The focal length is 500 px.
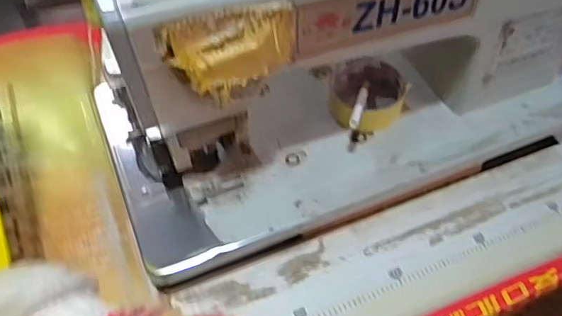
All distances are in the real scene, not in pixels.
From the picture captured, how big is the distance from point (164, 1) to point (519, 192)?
16.65 inches

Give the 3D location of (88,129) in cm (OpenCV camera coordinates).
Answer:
(-19.4, -2.9, 55.2)

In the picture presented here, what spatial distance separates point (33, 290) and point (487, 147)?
44.8cm

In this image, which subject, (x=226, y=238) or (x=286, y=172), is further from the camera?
(x=286, y=172)

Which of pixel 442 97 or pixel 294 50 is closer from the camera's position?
pixel 294 50

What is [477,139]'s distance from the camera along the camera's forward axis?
21.28 inches

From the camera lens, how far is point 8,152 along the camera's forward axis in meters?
0.54

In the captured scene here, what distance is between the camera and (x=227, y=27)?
13.58 inches

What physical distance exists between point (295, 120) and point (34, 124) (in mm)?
269

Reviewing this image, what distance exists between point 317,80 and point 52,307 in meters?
0.35

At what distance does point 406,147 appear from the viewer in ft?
1.67

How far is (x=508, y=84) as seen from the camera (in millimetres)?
520

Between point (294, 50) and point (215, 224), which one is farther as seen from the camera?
point (215, 224)

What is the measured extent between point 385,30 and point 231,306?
0.28 metres

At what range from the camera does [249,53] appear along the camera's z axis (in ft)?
1.18

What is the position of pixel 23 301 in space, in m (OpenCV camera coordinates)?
(-0.147, 0.084, 0.312)

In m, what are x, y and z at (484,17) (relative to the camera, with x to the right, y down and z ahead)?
(0.183, -0.127, 0.439)

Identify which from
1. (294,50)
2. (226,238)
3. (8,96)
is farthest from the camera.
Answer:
(8,96)

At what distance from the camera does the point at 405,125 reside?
52.8 cm

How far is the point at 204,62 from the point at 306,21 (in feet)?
0.26

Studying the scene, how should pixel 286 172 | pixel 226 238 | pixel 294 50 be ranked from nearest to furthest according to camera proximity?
pixel 294 50 < pixel 226 238 < pixel 286 172

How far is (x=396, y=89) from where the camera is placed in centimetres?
54.3

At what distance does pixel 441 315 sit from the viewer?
450 mm
